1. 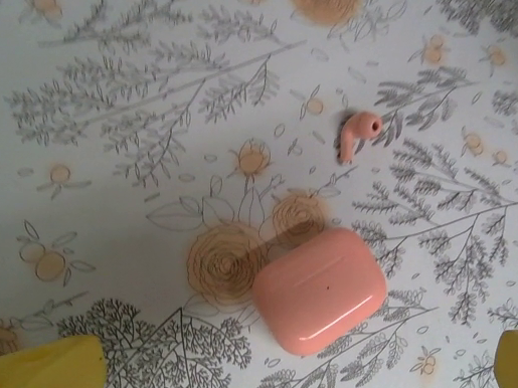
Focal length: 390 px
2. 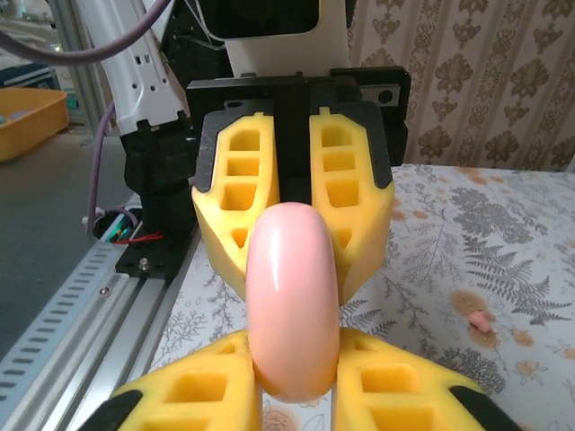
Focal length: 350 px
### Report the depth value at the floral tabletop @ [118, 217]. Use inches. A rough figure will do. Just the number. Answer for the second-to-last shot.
7

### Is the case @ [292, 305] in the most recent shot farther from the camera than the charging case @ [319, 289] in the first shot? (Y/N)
N

